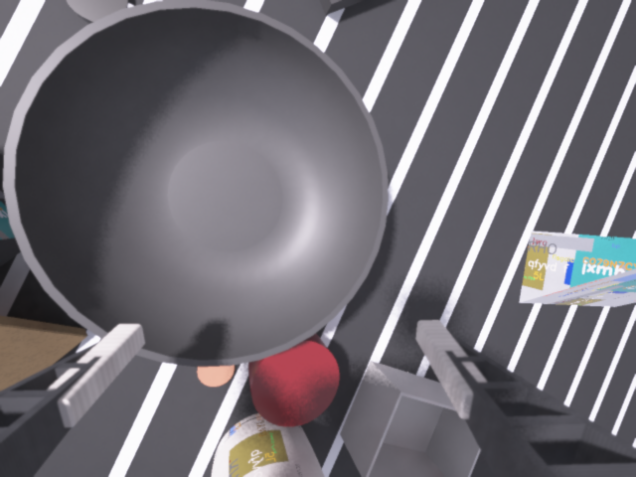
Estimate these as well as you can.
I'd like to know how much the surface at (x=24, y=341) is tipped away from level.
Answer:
51°.
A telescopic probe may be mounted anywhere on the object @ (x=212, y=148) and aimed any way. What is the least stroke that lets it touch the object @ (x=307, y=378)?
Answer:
1.1 cm.
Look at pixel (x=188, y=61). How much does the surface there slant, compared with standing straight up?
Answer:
40°.
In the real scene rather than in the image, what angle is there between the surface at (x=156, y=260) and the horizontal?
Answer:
30°.
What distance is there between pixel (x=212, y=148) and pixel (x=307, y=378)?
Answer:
12.8 cm.
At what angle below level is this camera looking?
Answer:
72°.
